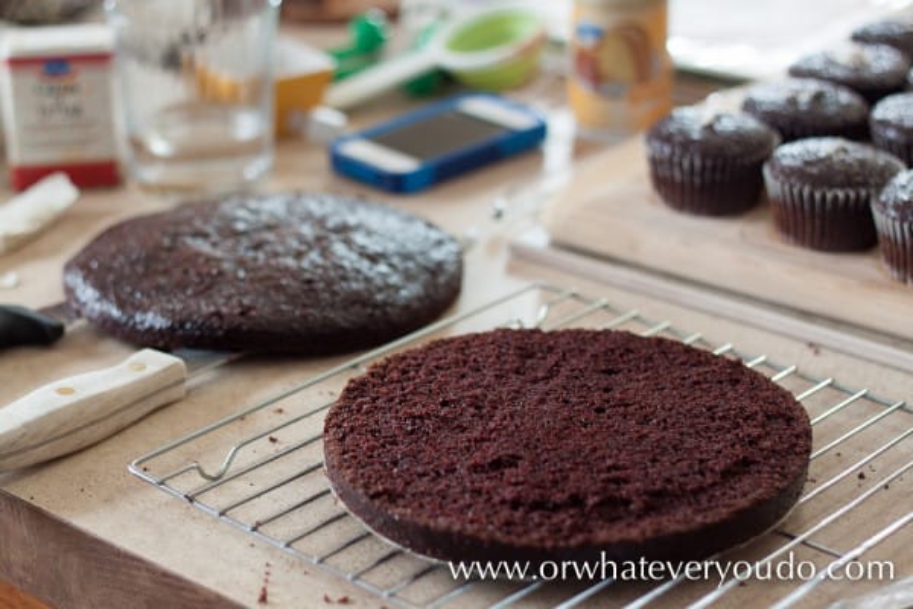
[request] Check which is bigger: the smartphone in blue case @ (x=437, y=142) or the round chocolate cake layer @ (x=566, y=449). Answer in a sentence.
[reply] Out of the smartphone in blue case @ (x=437, y=142) and the round chocolate cake layer @ (x=566, y=449), the one that is bigger in person is the round chocolate cake layer.
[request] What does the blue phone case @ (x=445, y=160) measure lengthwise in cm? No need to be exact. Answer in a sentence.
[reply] The object referred to as the blue phone case @ (x=445, y=160) is roughly 11cm long.
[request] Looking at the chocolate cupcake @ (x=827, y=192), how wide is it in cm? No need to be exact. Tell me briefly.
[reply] The chocolate cupcake @ (x=827, y=192) is approximately 6cm in width.
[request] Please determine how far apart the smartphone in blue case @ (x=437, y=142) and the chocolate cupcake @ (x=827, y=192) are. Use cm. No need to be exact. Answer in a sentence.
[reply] The smartphone in blue case @ (x=437, y=142) and the chocolate cupcake @ (x=827, y=192) are 26cm apart.
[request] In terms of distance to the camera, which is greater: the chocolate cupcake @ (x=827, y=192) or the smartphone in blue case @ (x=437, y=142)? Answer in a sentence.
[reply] Comparing the chocolate cupcake @ (x=827, y=192) with the smartphone in blue case @ (x=437, y=142), the object at greater depth is the smartphone in blue case.
